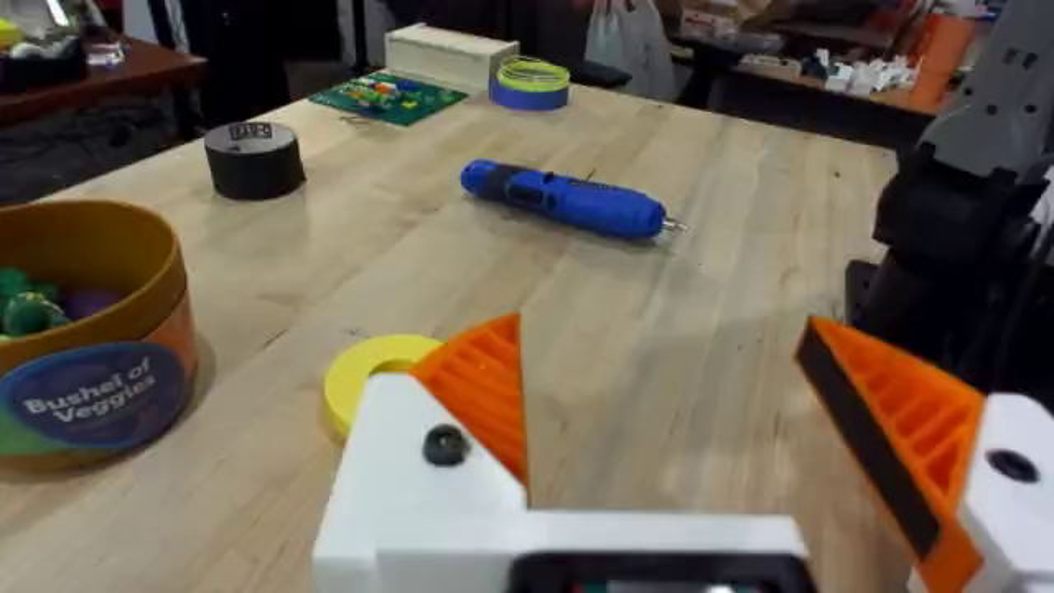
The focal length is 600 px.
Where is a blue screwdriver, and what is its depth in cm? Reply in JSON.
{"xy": [568, 198], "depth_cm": 56.4}
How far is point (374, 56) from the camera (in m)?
2.428
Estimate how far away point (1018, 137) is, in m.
0.327
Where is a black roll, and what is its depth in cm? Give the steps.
Pixel: (256, 158)
Endpoints: (210, 169), (298, 150)
Size in the image = √((298 - 210)² + (169 - 150)²) = 90 px
Real size ≈ 8.2 cm
Depth = focal length × real size / size in the image = 600 × 8.2 / 90 = 54.7 cm
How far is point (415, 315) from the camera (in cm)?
45.4
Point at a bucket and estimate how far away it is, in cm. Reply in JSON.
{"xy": [91, 322], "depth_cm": 27.2}
